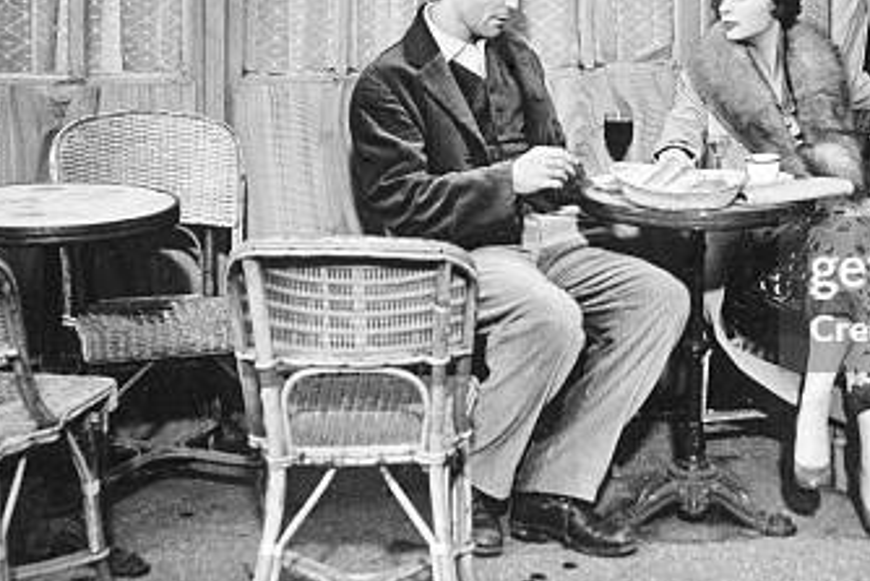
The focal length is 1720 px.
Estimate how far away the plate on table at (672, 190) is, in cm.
419.1
